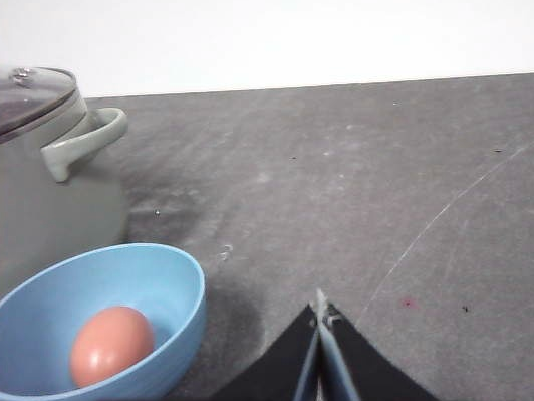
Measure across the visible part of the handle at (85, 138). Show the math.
True span ~ 6.4 cm
Edges: (48, 167), (122, 110)
Span in pixels = sqrt((122 - 48)**2 + (167 - 110)**2) = 93 px
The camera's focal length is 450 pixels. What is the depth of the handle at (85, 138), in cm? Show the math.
Depth = focal length * true span / span in pixels = 450 * 6.4 / 93 = 31.0 cm
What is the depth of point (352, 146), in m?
0.541
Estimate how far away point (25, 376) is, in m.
0.251
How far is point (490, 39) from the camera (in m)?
0.688
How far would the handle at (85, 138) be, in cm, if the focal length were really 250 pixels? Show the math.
Depth = focal length * true span / span in pixels = 250 * 6.4 / 93 = 17.2 cm
